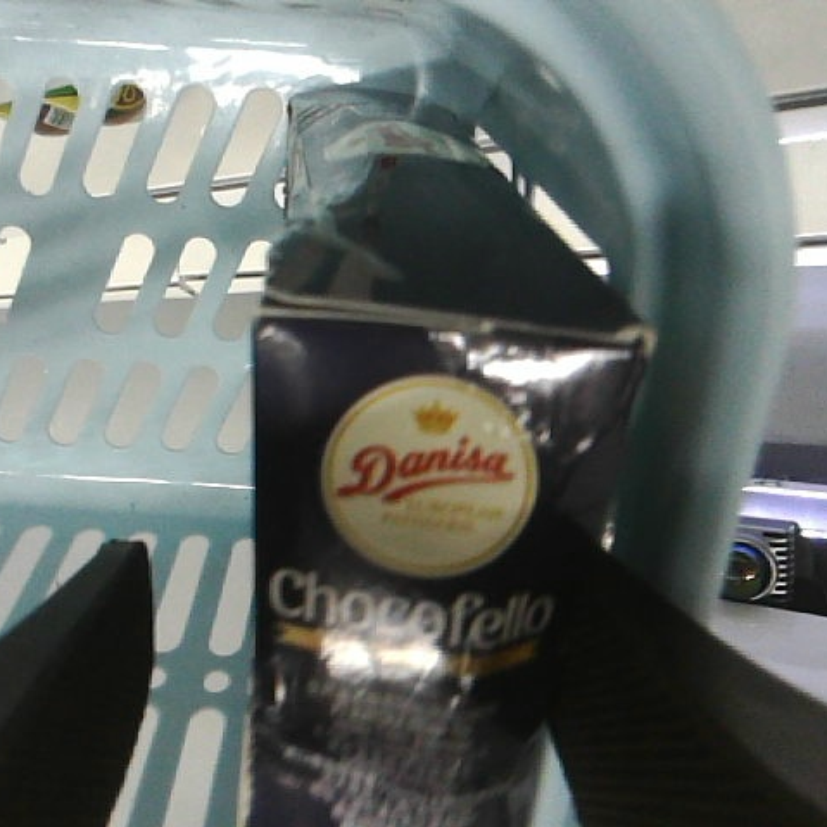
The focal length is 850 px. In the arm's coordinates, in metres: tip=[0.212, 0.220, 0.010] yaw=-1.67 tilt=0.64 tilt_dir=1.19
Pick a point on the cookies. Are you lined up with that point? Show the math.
Cookies: at (427, 572)
Where the gripper would land, going straight down: (343, 607)
Offset right in the image ≈ 0.022 m
Offset up in the image ≈ 0.017 m
Image right, in the arm's axes = (cos(yaw), sin(yaw)) = (cos(-1.67), sin(-1.67)) = (-0.099, -0.995)
Image up, in the arm's axes = (-sin(yaw), cos(yaw)) = (0.995, -0.099)
Move = offset right × image right + offset up × image up = 0.022 × (-0.099, -0.995) + 0.017 × (0.995, -0.099) = (0.015, -0.024) m
Target = tip + move = (0.212, 0.220) + (0.015, -0.024) = (0.227, 0.196) m
Length of the move = √(0.015² + (-0.024)²) = 0.028 m
Lined up (within 0.02 m)? 0.028 ≥ 0.02, so no
